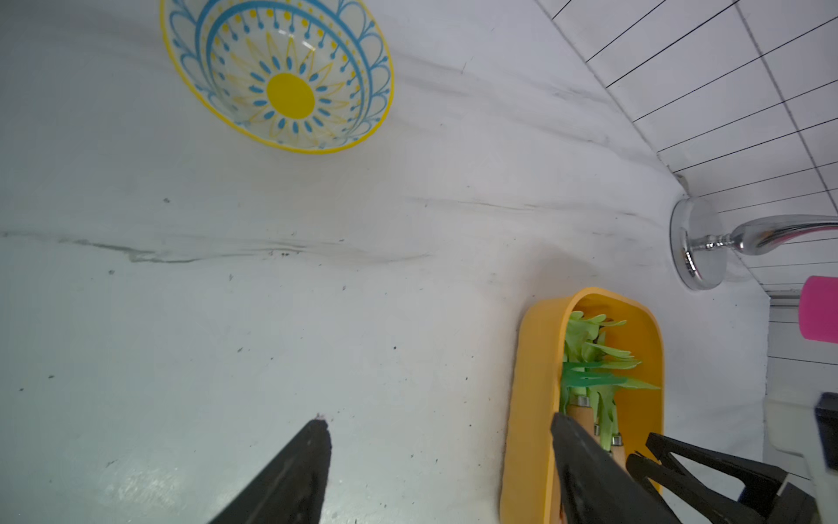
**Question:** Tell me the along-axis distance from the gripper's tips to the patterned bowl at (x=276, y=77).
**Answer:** Around 18 centimeters

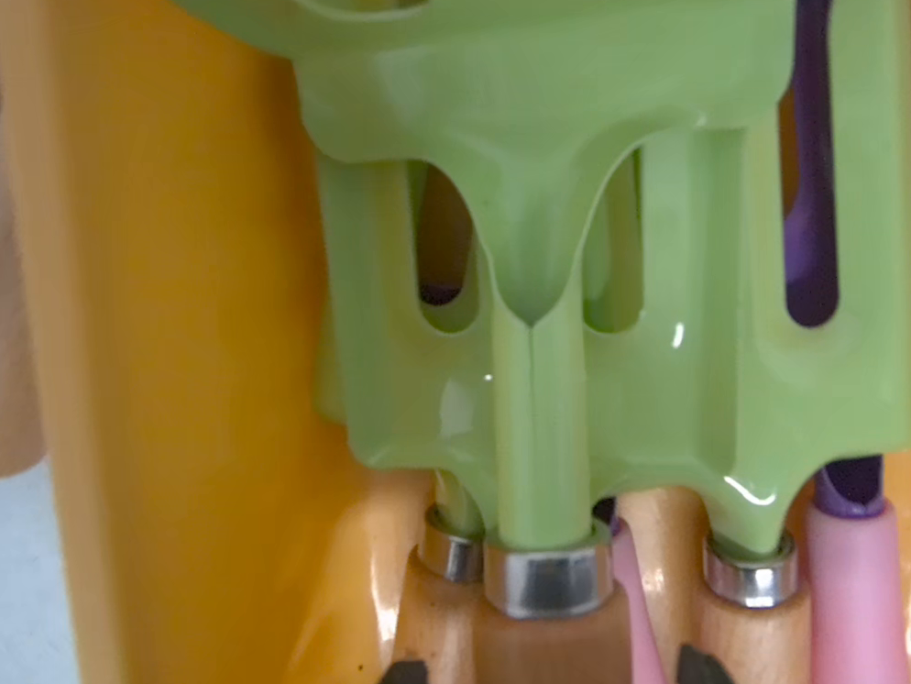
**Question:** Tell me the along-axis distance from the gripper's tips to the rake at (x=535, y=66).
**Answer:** Around 2 centimeters

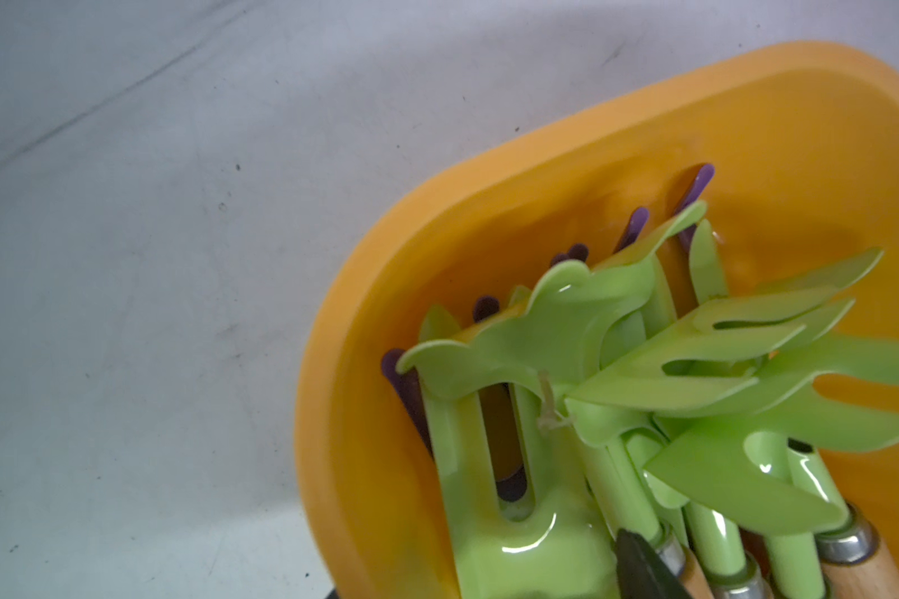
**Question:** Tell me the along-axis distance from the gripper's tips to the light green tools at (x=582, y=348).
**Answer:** Around 2 centimeters

